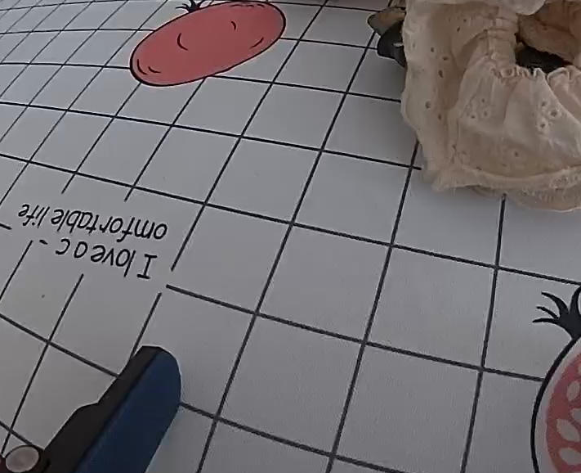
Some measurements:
How far would I have to move to get from the surface at <113, 40> to the surface at <327, 198> in a straight line? 152 mm
Please tell me the depth of the surface at <327, 198> as seen from the camera. 148 mm
In the actual world, the surface at <391, 284> is how far from the surface at <107, 218>? 93 mm
camera to the surface at <391, 284> distance pls 128 mm
The surface at <0, 126> is further than the surface at <107, 218> by how much? 45 mm
